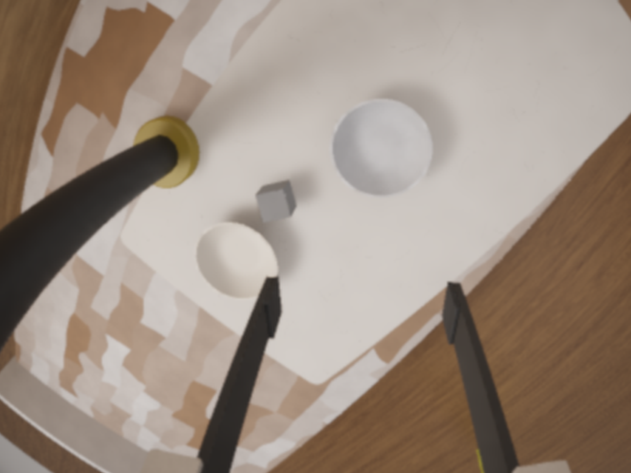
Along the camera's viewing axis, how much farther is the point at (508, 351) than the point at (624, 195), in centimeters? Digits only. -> 35.1
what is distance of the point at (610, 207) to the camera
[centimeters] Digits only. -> 107.9
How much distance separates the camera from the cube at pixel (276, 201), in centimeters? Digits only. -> 43.6
